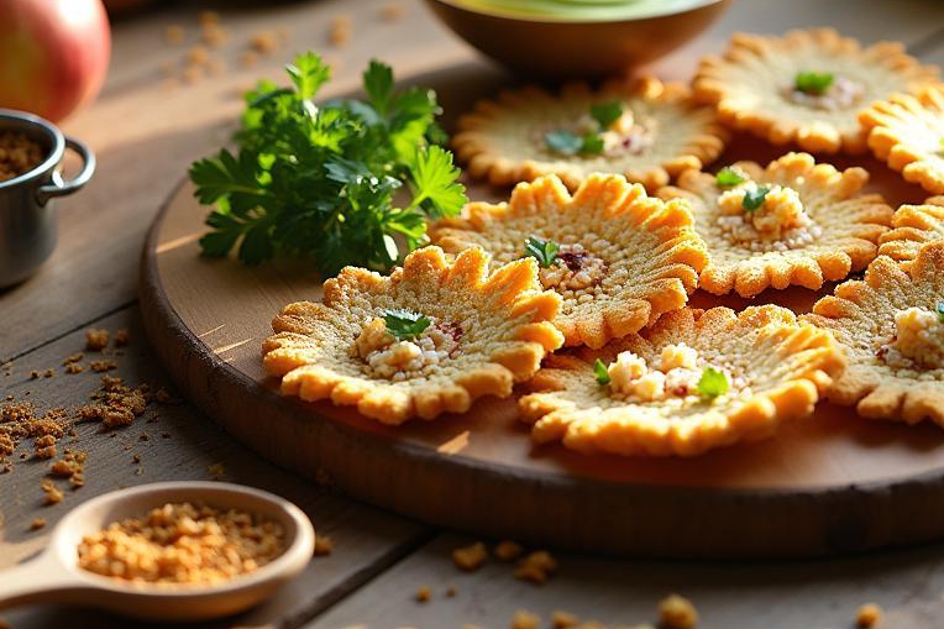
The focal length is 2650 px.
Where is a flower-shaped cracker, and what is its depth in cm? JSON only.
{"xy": [683, 383], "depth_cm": 84.2}
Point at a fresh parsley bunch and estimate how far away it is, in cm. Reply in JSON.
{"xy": [328, 172], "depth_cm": 91.4}
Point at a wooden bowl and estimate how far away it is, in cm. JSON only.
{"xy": [566, 33], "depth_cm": 102.8}
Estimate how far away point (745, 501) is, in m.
0.805
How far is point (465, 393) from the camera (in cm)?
83.6
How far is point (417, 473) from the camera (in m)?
0.823
